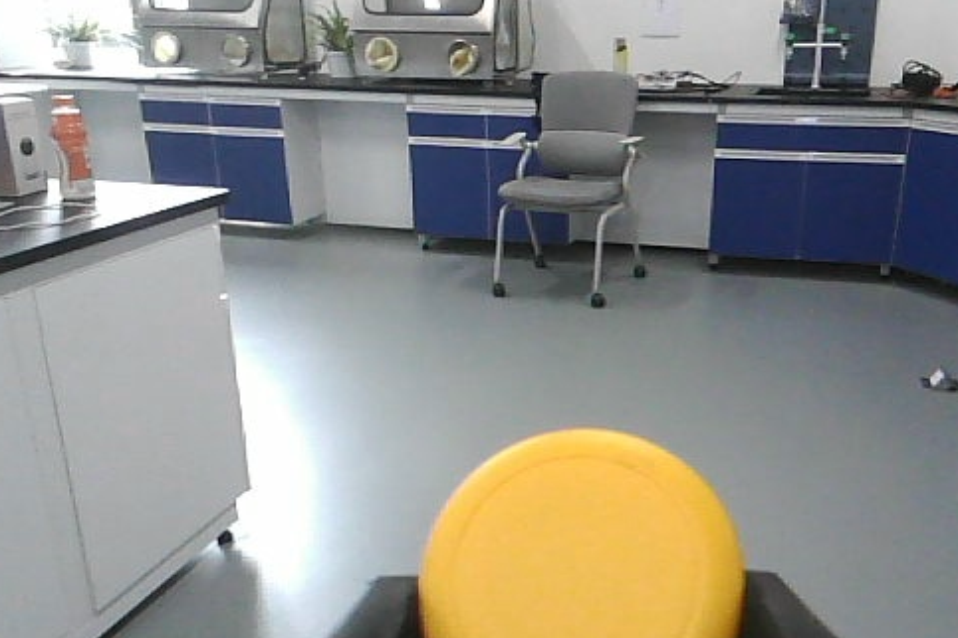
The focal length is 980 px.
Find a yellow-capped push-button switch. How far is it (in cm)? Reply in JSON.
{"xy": [582, 573], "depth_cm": 11.1}
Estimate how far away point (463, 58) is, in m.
4.539
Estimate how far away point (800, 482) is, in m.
2.496
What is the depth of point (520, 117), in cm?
442.9
